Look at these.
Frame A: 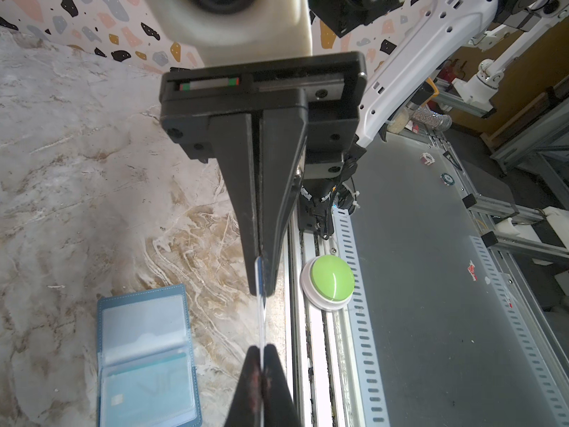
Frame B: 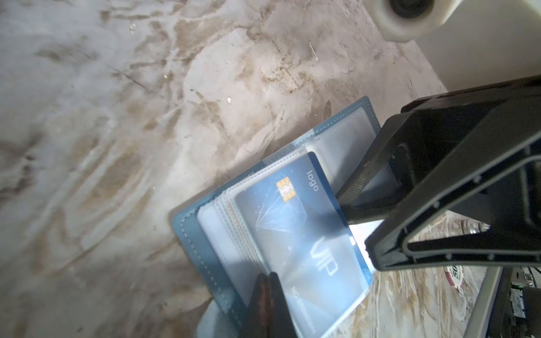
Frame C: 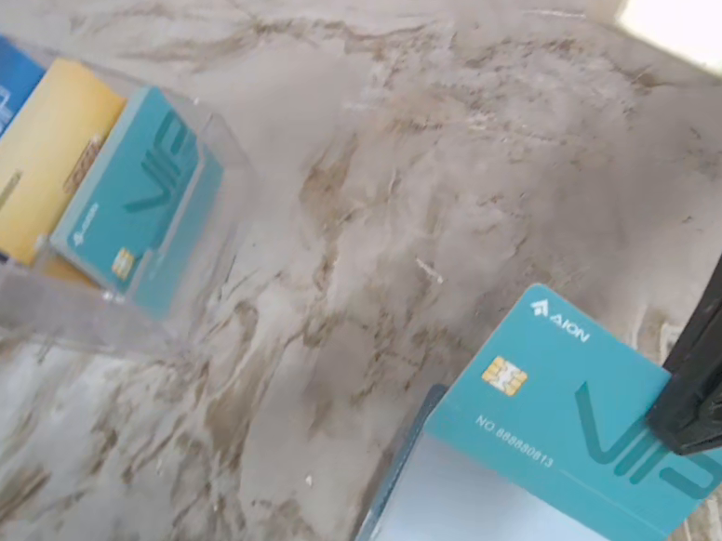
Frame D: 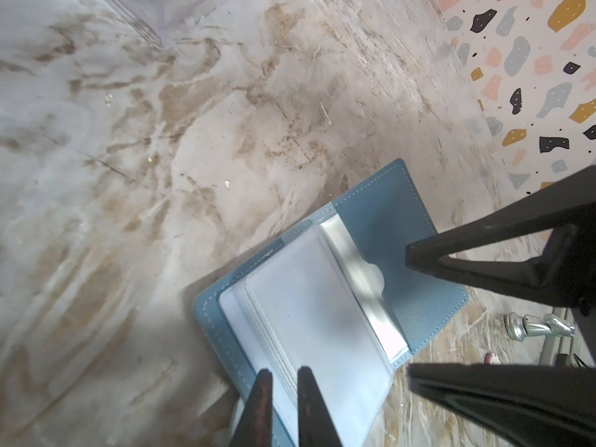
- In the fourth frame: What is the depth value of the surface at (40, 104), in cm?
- Maybe 9.7 centimeters.
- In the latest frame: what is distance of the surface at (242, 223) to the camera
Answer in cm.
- The surface at (242, 223) sits about 13.7 centimeters away.
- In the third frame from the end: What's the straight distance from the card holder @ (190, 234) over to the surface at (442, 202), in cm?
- 10.9 centimeters or so.
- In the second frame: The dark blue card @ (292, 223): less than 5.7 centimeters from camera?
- No.
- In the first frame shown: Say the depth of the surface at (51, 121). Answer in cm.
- The depth is 38.6 centimeters.
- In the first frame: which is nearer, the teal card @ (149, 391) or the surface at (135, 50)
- The teal card @ (149, 391) is closer.
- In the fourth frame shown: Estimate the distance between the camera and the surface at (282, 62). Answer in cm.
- Depth: 19.5 centimeters.
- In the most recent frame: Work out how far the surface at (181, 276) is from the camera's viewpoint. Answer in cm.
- It's 11.2 centimeters away.
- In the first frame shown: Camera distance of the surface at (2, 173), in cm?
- Its depth is about 31.4 centimeters.
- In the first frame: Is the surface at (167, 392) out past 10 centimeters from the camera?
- Yes.
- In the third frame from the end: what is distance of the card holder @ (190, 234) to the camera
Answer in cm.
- Estimated at 9.1 centimeters.
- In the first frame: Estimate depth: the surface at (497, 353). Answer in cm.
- I'd estimate 47.7 centimeters.
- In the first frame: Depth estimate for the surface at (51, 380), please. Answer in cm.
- About 22.8 centimeters.
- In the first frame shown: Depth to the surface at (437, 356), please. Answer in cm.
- The camera is 42.4 centimeters from the surface at (437, 356).
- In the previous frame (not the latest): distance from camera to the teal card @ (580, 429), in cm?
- 17.3 centimeters or so.
